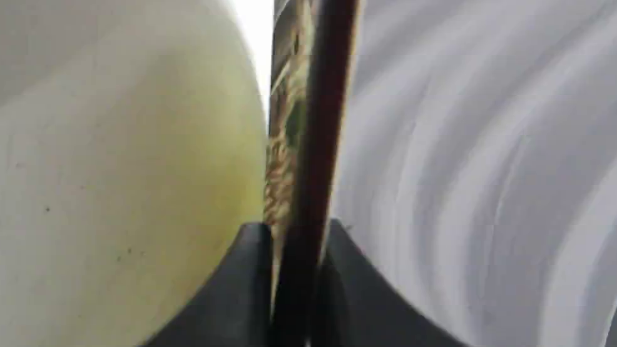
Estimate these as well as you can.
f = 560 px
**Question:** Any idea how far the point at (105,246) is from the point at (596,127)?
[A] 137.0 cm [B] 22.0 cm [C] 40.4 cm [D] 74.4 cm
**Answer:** [A]

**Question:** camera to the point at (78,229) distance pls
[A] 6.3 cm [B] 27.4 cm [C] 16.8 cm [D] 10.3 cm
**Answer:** [C]

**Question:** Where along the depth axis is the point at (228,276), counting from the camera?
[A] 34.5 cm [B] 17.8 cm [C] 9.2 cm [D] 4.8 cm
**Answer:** [C]

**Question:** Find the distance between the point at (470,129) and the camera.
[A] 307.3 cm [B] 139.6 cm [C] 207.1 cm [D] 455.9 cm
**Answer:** [B]

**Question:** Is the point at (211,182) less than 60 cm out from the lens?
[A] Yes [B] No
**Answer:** [A]

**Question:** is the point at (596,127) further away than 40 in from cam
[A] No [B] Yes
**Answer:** [B]

